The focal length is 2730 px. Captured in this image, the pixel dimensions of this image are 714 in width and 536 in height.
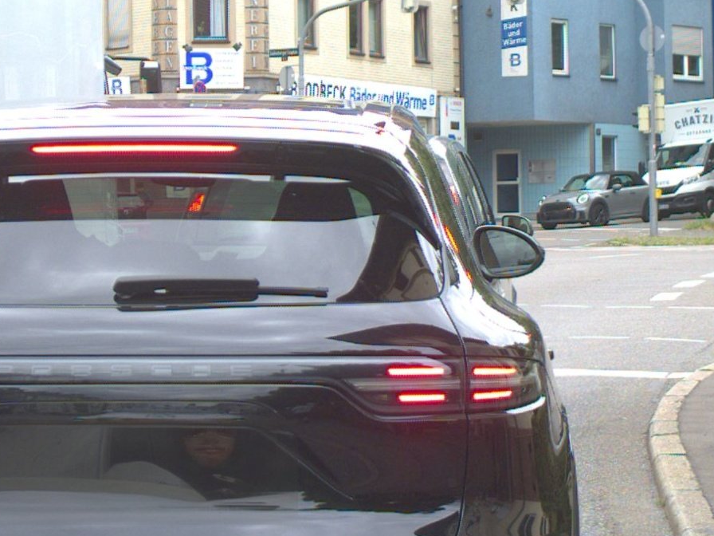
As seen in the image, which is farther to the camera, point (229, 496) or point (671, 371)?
point (671, 371)

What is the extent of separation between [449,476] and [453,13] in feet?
237

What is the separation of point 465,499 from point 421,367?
0.30 m

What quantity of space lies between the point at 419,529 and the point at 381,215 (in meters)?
0.64

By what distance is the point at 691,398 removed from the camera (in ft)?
51.7

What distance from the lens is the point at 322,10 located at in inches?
2805

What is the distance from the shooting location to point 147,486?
5.54 m

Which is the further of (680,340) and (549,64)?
(549,64)

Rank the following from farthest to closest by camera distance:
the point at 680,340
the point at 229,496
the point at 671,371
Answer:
1. the point at 680,340
2. the point at 671,371
3. the point at 229,496

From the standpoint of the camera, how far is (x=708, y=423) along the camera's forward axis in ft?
47.2

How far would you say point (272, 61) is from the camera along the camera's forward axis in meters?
68.9

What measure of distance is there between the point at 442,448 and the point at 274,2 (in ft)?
209

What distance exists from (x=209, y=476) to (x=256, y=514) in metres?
0.13

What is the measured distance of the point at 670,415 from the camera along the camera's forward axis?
1559 centimetres

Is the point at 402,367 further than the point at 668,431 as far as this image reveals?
No

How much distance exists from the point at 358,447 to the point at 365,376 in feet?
0.61

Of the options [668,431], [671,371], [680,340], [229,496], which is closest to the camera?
[229,496]

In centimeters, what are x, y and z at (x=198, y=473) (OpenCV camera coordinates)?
(-33, 42, 560)

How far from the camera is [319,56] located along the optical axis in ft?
231

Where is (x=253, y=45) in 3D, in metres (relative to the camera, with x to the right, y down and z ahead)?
(-2.61, -5.60, 68.87)

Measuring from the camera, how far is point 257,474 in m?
5.59

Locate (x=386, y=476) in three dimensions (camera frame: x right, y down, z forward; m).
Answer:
(0.06, 0.43, 5.68)

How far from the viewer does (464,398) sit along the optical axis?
5.69 metres
